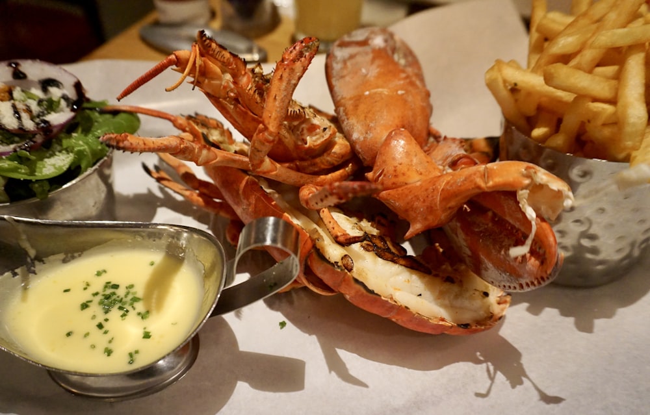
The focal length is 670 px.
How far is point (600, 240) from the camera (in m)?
0.36
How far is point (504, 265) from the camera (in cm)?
33.2
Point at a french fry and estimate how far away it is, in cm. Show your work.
Position in the image: (632, 99)
Edges: (630, 152), (635, 45)
Size in pixels = √((635 - 630)² + (152 - 45)²) = 107 px
Actual size ≈ 5.2 cm
Distance from the camera = focal length × actual size / size in pixels = 670 × 5.2 / 107 = 32.6 cm
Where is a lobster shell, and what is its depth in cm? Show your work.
Position in the image: (351, 283)
Edges: (206, 169), (489, 327)
Size in pixels = √((489 - 206)² + (327 - 169)²) = 324 px
Actual size ≈ 17.4 cm
Distance from the camera = focal length × actual size / size in pixels = 670 × 17.4 / 324 = 36.0 cm
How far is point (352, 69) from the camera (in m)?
0.42
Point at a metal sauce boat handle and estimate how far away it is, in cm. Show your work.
Position in the image: (267, 277)
Edges: (218, 315), (288, 223)
Size in pixels = √((288 - 218)² + (315 - 223)²) = 116 px
Actual size ≈ 5.5 cm
Distance from the camera = focal length × actual size / size in pixels = 670 × 5.5 / 116 = 31.8 cm
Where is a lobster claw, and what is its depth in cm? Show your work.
Position in the image: (498, 239)
Edges: (458, 211), (554, 276)
Size in pixels = √((554 - 458)² + (276 - 211)²) = 116 px
Actual size ≈ 5.8 cm
Distance from the camera = focal length × actual size / size in pixels = 670 × 5.8 / 116 = 33.5 cm
